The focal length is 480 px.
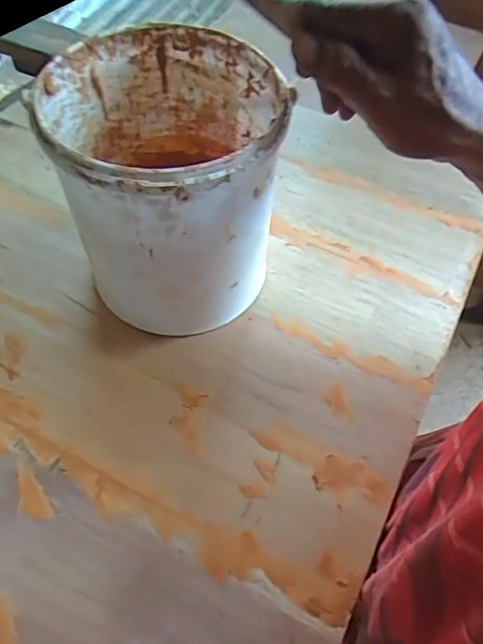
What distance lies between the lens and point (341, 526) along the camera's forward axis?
37.6cm

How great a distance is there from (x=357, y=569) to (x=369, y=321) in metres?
0.222

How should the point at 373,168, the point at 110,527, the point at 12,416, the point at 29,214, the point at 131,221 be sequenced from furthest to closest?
the point at 373,168, the point at 29,214, the point at 12,416, the point at 110,527, the point at 131,221

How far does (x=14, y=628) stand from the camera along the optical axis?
1.097 ft

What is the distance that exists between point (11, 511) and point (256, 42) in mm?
398

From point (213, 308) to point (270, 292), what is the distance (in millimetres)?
83

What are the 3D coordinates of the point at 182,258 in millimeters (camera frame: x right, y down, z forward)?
(-45, -48, 361)

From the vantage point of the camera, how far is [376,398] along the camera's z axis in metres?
0.432

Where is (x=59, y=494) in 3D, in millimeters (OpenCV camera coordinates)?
(-146, 139, 382)

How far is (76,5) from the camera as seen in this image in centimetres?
175.9

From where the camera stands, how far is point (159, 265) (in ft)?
1.200

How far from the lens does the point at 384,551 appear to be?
14.00 inches

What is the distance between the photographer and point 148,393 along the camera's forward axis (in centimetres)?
42.6

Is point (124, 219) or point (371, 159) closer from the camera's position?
point (124, 219)

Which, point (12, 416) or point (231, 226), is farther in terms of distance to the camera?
point (12, 416)

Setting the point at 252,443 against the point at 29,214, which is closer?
the point at 252,443

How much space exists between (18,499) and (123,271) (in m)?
0.200

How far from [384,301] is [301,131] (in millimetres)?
249

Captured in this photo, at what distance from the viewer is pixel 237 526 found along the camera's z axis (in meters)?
0.374

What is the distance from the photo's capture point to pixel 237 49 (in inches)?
14.65

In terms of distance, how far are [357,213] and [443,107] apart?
277 mm

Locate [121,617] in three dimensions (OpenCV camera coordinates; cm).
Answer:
(-8.6, 21.1, 34.0)

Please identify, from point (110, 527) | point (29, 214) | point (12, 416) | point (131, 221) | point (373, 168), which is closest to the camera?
point (131, 221)
